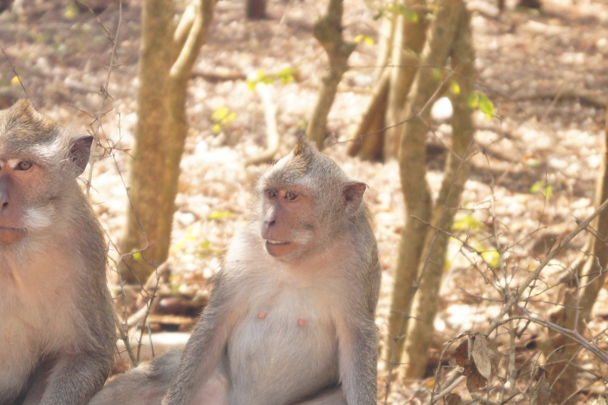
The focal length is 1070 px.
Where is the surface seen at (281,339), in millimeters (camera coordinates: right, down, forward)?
(-78, 466, 3614)

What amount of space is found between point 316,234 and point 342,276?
0.18m

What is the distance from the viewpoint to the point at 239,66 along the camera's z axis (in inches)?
487

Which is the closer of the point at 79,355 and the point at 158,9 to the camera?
the point at 79,355

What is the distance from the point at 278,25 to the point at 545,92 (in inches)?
142

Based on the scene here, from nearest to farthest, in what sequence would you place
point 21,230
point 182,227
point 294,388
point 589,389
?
point 21,230
point 294,388
point 589,389
point 182,227

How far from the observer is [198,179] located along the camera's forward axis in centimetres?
964

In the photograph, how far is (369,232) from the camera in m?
3.69

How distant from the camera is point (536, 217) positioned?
9.04 m

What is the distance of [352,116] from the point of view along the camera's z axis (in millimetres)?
11165

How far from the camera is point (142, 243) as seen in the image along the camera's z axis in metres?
6.93

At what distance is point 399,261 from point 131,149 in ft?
8.29

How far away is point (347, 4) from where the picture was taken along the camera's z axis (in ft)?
46.8

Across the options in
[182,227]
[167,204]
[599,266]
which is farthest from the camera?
[182,227]

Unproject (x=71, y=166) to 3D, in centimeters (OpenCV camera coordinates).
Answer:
(-74, -12, 336)

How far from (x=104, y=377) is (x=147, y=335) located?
2608 millimetres

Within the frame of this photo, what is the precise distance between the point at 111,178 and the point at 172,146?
105 inches

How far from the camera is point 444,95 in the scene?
632cm

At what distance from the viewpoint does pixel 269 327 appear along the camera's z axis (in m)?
3.62

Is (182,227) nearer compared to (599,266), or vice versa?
(599,266)

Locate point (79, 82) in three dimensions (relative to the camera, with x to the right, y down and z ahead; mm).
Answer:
(-2457, -1317, 11639)

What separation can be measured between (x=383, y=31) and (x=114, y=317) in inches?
331

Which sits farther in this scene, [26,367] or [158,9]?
[158,9]
